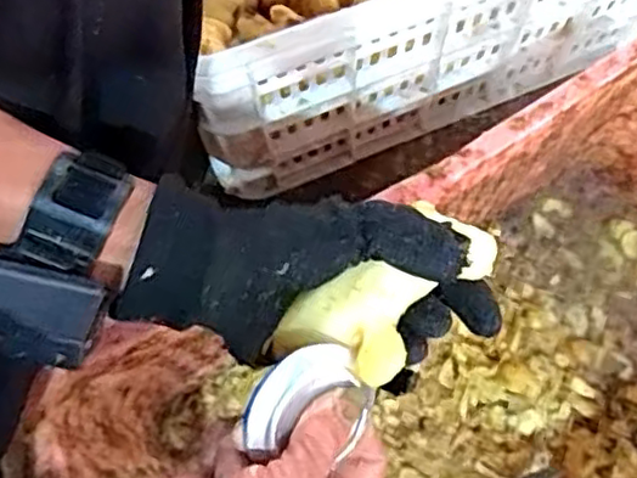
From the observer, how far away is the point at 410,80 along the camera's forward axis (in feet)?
2.207

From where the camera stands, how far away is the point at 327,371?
348 mm

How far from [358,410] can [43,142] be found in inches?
7.41

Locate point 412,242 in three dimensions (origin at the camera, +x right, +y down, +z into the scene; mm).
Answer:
(44, 1, 350)

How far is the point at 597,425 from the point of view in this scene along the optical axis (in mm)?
677

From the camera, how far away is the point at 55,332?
310 mm

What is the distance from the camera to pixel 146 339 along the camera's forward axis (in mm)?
480

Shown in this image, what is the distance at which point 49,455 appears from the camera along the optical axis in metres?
0.458

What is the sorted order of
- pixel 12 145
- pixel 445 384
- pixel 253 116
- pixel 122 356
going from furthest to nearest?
pixel 445 384 → pixel 253 116 → pixel 122 356 → pixel 12 145

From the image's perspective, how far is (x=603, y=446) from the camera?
26.81 inches

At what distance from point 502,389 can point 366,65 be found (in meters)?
0.309

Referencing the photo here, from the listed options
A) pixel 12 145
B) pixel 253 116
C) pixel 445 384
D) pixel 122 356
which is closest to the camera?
pixel 12 145

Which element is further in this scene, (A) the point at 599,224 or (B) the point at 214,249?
(A) the point at 599,224

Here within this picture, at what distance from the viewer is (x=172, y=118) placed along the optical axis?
1.368ft

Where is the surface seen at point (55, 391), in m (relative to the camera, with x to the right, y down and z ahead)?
(-0.154, 0.086, 0.467)

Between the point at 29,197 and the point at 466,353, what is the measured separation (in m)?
0.458

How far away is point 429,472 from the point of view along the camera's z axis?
628mm

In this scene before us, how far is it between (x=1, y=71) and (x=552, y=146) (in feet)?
1.290

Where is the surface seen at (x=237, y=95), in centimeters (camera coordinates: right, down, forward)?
(-6.2, -11.2, 56.8)

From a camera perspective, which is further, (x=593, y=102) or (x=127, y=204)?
(x=593, y=102)

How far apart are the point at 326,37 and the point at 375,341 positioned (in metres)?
0.252

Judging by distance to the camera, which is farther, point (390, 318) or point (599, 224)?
point (599, 224)

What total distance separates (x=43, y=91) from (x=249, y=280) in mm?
144
